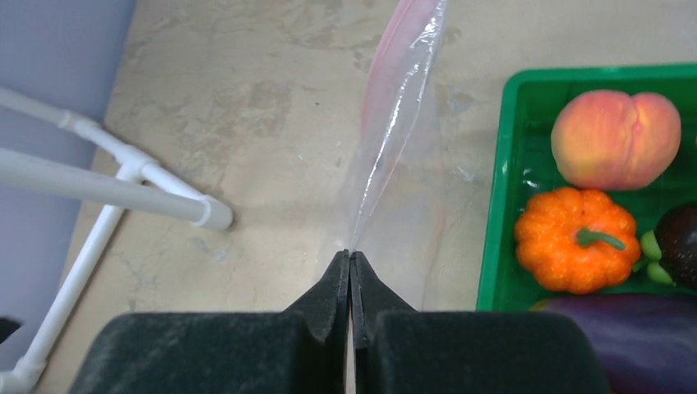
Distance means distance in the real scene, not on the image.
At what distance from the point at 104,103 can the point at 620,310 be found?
0.793 meters

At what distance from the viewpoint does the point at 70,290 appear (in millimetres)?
520

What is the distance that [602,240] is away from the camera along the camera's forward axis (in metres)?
0.239

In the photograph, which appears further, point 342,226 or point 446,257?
point 342,226

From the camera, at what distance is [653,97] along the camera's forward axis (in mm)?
244

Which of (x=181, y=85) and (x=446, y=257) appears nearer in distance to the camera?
(x=446, y=257)

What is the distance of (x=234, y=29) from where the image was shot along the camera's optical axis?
53.6 centimetres

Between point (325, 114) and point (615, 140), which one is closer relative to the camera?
point (615, 140)

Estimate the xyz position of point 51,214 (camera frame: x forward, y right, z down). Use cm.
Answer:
(57.7, -49.7, 2.1)

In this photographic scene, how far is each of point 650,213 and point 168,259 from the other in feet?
1.751

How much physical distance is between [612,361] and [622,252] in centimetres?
7.2

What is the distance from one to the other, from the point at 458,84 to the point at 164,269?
0.440 meters

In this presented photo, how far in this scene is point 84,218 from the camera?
22.91 inches

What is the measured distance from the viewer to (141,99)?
23.22 inches

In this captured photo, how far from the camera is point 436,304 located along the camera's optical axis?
33.5 centimetres

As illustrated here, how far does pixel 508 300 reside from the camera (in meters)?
0.308

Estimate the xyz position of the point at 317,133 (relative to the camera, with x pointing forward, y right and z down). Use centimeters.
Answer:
(43.3, -4.5, -8.3)
